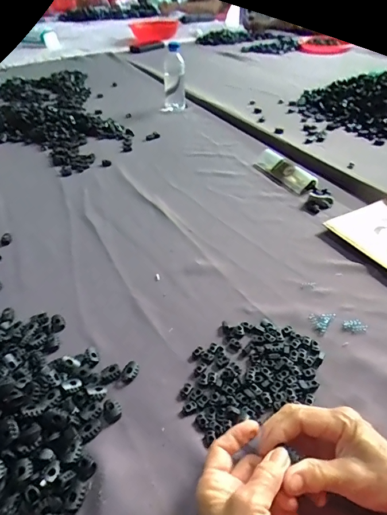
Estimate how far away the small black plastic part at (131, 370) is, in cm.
41.9
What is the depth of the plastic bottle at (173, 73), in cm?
106.3
